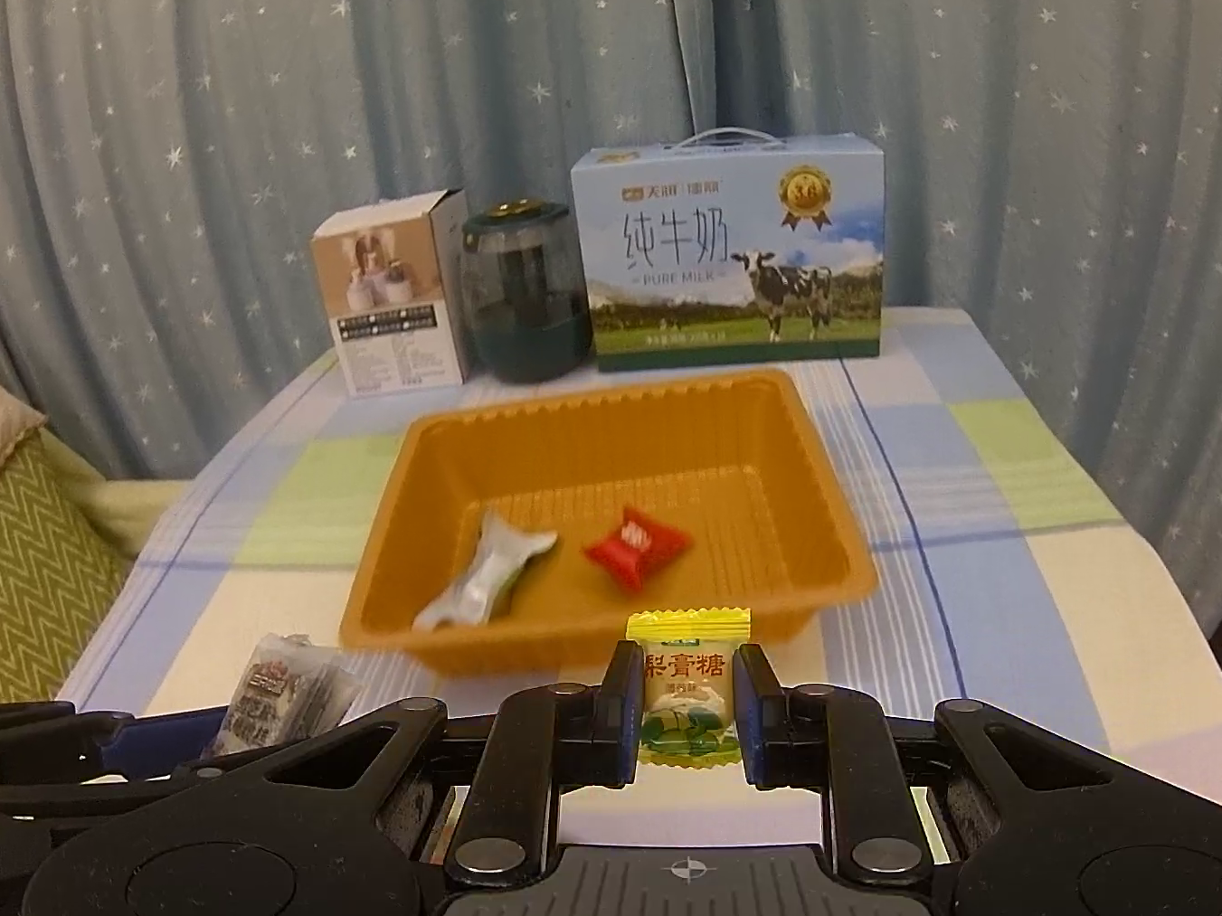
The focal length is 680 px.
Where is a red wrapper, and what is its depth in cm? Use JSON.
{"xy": [641, 543], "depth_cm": 39.8}
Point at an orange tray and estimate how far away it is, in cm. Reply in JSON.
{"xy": [722, 458], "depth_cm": 48.3}
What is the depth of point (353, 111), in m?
0.662
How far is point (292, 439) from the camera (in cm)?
59.2
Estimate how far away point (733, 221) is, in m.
0.555
